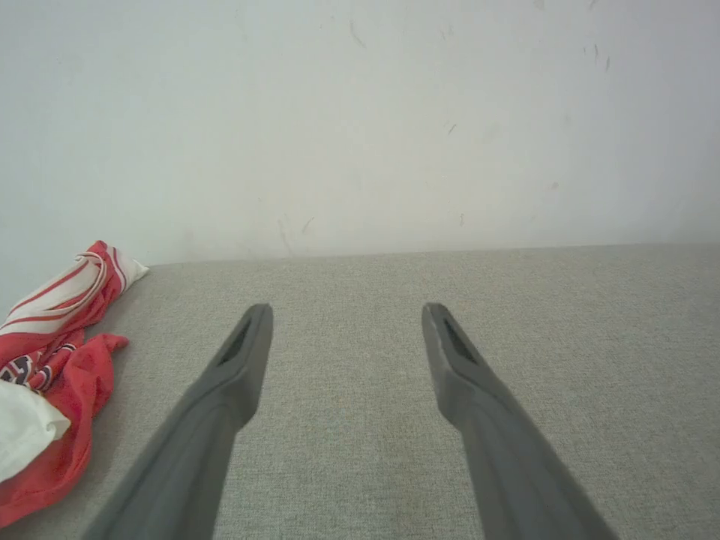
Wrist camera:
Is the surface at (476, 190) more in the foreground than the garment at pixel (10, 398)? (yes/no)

no

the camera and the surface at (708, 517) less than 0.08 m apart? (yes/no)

no

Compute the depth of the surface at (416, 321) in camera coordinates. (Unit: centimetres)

I'd estimate 31.8 cm.

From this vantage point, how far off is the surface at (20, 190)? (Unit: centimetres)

Maybe 50.2 cm.

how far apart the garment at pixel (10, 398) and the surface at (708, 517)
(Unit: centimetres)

Looks like 39.9 cm.

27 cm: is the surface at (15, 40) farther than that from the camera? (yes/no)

yes

